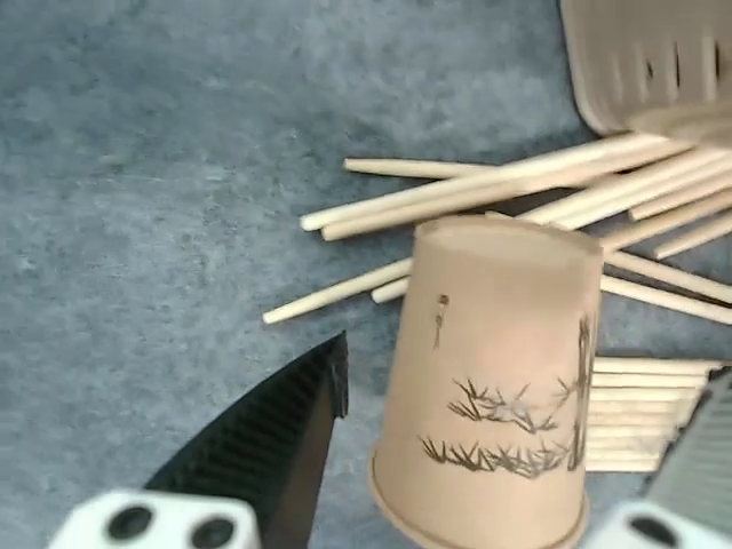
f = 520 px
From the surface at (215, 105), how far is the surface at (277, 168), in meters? 0.030 meters
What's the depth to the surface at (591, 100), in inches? 6.6 inches
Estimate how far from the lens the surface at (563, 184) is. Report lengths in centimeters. 17.7 centimeters
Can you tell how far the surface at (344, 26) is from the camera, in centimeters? 17.3 centimeters
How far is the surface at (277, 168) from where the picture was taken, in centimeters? 19.1 centimeters
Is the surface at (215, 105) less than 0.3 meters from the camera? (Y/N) Y
